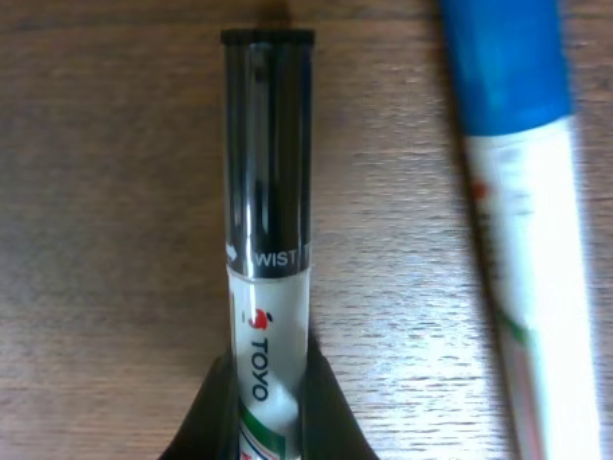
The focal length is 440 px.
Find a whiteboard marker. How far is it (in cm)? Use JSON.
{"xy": [266, 54], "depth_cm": 6.4}
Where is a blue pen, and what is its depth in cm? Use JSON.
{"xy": [502, 22], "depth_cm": 6.9}
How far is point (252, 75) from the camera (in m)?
0.065
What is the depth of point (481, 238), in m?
0.088
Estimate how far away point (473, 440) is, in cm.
10.6
